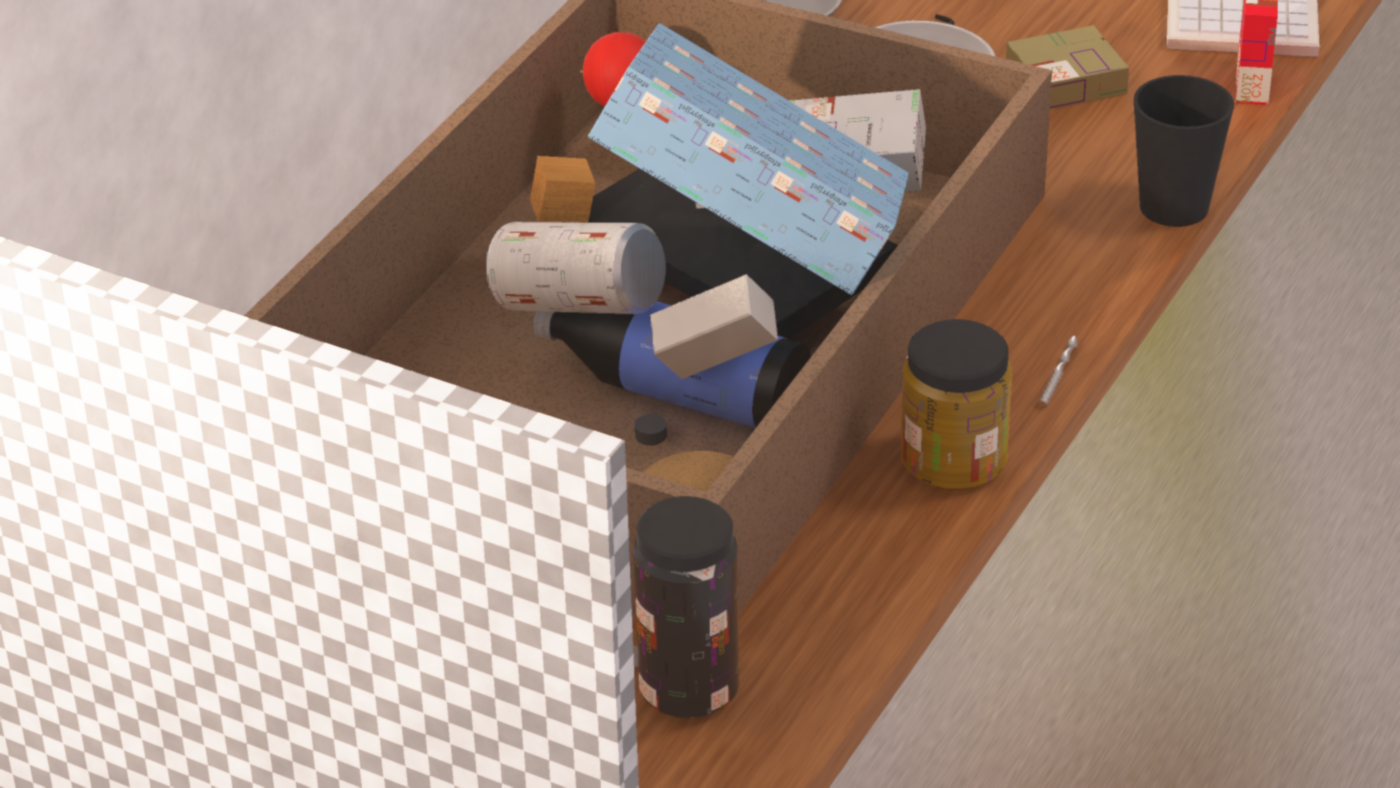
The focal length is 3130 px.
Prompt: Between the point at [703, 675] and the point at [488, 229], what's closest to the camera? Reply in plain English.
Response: It's the point at [703, 675].

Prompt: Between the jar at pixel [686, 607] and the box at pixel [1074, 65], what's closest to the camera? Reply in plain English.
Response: It's the jar.

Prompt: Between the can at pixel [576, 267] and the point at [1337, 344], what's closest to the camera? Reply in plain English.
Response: It's the can at pixel [576, 267].

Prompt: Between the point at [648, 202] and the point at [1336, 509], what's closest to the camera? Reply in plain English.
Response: It's the point at [648, 202].

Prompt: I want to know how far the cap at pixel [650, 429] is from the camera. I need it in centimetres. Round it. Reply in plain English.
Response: Close to 230 cm.

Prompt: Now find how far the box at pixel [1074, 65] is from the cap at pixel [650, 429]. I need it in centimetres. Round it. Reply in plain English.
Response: My estimate is 59 cm.

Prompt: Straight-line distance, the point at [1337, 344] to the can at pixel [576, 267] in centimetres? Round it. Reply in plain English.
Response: Roughly 159 cm in a straight line.

